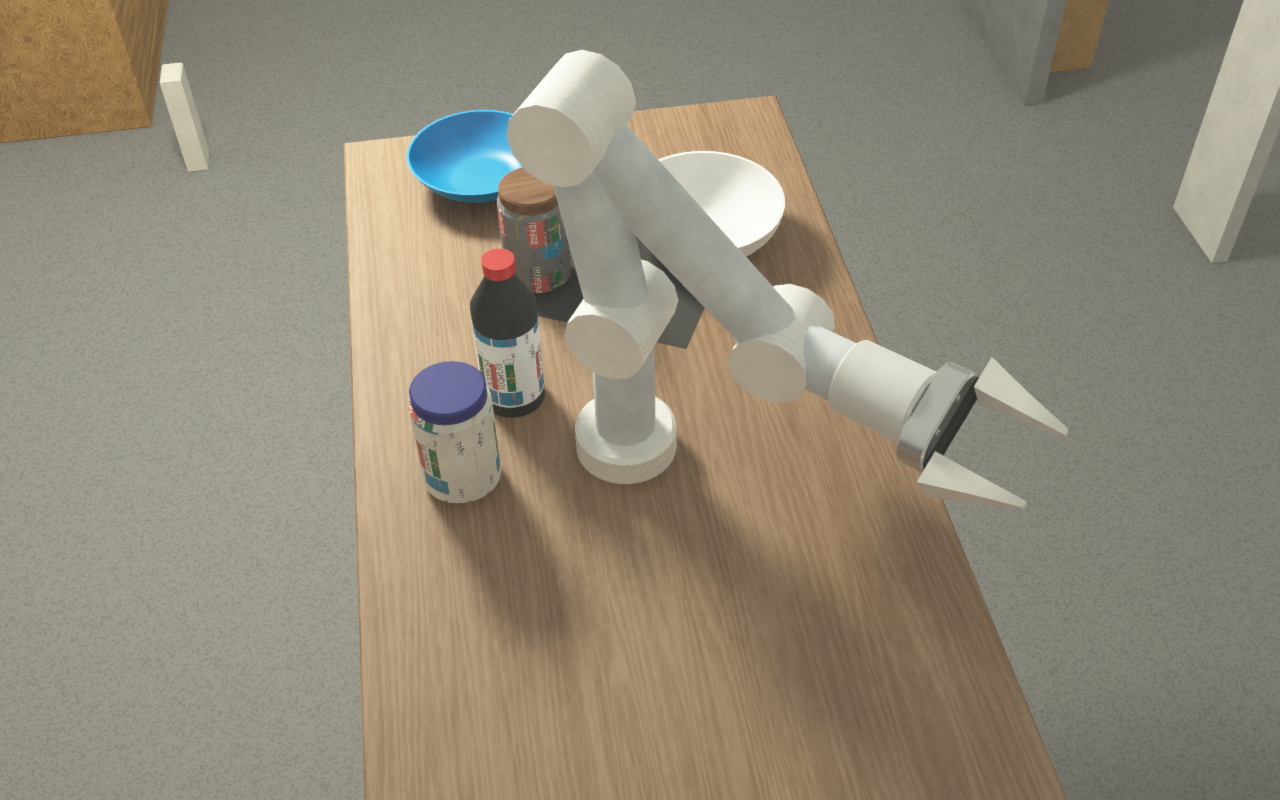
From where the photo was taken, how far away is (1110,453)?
8.073 ft

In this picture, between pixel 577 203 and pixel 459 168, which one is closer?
pixel 577 203

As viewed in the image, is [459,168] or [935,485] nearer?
[935,485]

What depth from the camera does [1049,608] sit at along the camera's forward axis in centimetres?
223.4

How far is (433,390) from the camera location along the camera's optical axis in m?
1.202

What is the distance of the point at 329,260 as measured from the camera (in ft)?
9.380

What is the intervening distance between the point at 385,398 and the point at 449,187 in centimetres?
33.5

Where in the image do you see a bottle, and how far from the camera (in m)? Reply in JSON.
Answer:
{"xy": [507, 337], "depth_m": 1.266}

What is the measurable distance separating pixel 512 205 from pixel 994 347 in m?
1.512

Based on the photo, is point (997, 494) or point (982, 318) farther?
point (982, 318)

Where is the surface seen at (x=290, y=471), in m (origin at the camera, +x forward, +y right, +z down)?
(2.462, -0.630, 0.129)

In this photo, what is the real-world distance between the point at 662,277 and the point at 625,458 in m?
0.180

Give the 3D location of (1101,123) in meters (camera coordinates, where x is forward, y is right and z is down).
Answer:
(3.148, 1.065, -0.638)

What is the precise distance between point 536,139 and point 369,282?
0.508 meters

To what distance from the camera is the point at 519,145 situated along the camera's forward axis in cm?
104.4

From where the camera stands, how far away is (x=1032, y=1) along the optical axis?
10.091 ft

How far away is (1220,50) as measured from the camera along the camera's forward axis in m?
3.347

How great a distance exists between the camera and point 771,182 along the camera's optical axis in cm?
152.0
